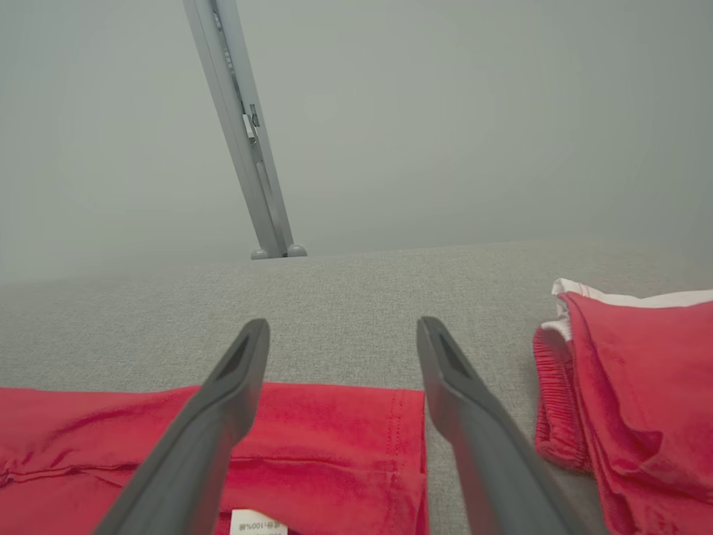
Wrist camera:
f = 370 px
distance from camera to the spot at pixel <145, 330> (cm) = 33.2
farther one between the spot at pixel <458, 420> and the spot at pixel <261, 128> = spot at pixel <261, 128>
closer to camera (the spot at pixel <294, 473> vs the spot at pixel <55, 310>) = spot at pixel <294, 473>
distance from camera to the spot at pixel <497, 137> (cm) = 61.8
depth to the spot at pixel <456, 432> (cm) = 7.8
